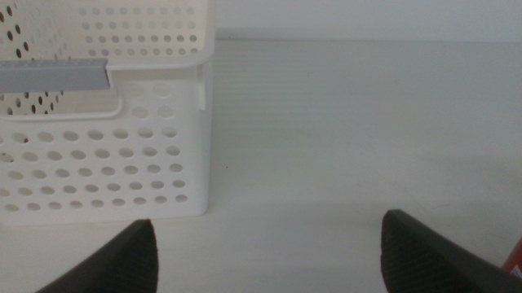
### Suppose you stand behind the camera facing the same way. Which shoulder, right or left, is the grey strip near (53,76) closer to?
Left.

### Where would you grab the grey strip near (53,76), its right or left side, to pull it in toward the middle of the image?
Right.

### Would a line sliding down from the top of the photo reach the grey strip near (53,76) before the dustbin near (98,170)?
Yes.

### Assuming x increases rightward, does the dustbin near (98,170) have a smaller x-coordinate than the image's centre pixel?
Yes.

